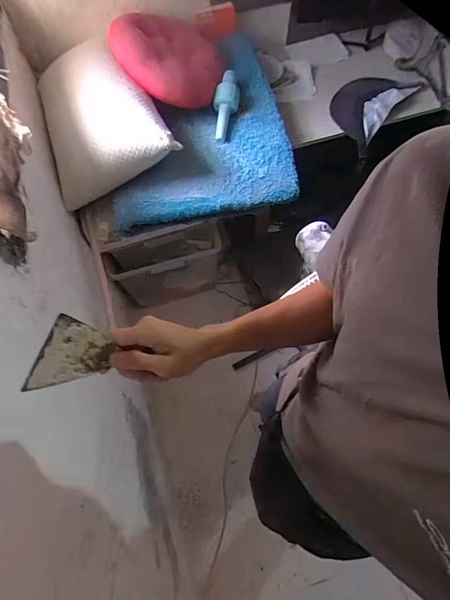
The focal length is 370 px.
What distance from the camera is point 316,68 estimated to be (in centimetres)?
133.3

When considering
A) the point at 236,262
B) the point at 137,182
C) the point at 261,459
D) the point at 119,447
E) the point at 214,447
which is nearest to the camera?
the point at 261,459

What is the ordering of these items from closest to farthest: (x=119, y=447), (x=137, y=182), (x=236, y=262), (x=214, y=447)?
(x=119, y=447) < (x=137, y=182) < (x=214, y=447) < (x=236, y=262)

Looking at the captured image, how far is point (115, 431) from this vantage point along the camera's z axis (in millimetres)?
1004

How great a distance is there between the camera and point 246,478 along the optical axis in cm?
137.9

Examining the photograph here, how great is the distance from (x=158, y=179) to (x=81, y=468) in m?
0.826

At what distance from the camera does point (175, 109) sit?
112.0cm

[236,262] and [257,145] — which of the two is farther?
[236,262]

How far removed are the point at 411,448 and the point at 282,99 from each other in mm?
1319

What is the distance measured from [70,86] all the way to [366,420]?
1.123 m

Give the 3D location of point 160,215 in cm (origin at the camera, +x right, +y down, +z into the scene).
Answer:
(-18.7, -24.4, 106.0)

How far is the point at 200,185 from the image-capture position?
109.8cm

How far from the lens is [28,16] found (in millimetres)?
1091

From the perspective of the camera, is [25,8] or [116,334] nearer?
[116,334]

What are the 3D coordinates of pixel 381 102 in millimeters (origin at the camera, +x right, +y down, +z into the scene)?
(527, -666, 1232)

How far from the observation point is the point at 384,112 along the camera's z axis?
122.0 cm

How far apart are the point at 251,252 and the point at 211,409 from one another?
29.87 inches

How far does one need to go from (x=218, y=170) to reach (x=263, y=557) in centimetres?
128.7

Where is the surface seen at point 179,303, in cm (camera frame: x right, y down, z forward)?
(-20.1, 1.8, 162.5)

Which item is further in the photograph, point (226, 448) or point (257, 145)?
point (226, 448)

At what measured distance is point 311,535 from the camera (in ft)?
1.789

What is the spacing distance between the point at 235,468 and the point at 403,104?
1.417m

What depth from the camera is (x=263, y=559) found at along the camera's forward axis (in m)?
1.240
